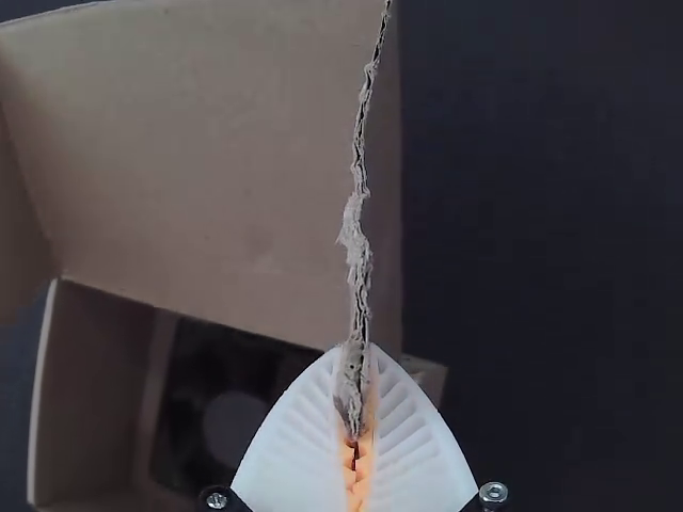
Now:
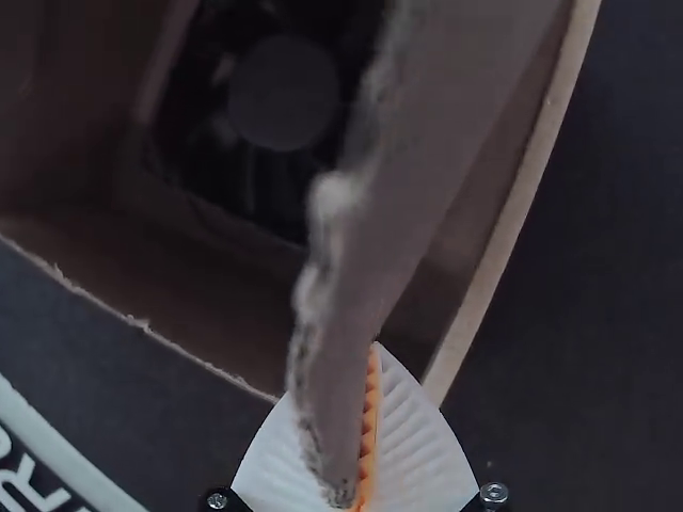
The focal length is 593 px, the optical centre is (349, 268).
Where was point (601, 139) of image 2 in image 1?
[479, 423]
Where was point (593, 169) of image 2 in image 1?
[475, 447]
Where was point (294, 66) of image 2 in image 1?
[243, 413]
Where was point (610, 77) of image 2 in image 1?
[484, 372]
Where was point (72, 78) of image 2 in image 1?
[88, 414]
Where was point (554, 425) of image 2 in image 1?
out of view
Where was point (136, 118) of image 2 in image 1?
[141, 431]
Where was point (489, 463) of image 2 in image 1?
out of view
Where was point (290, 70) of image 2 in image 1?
[241, 416]
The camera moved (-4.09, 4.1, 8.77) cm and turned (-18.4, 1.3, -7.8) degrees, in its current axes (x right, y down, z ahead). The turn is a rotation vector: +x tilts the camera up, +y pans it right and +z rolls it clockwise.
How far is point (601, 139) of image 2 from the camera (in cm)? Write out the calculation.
Same point in image 1: (479, 423)
Lens distortion: too large to triangulate
Depth ≈ 19.3 cm
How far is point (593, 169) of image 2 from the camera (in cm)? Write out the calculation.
Same point in image 1: (475, 447)
Lens distortion: too large to triangulate
Depth ≈ 19.5 cm
